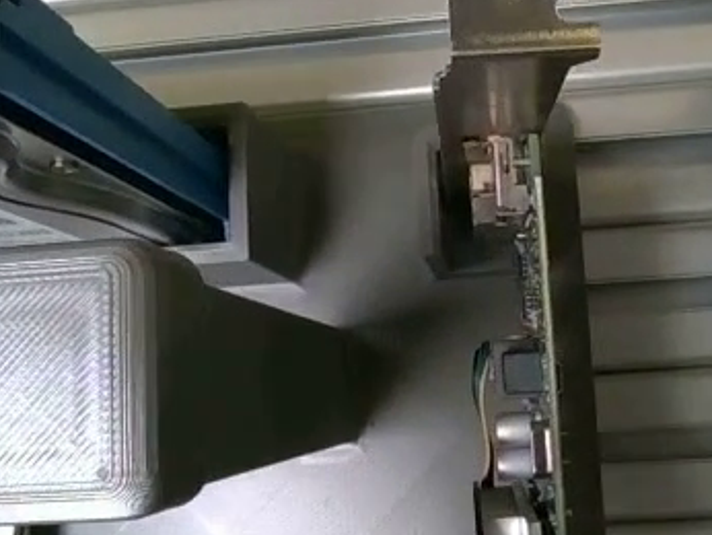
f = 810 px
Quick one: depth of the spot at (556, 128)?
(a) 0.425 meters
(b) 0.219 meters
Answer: b
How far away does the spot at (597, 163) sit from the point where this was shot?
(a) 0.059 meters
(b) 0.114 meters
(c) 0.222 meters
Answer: c
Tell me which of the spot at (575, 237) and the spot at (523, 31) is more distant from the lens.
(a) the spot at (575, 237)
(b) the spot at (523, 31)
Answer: a
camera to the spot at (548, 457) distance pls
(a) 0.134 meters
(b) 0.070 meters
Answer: a
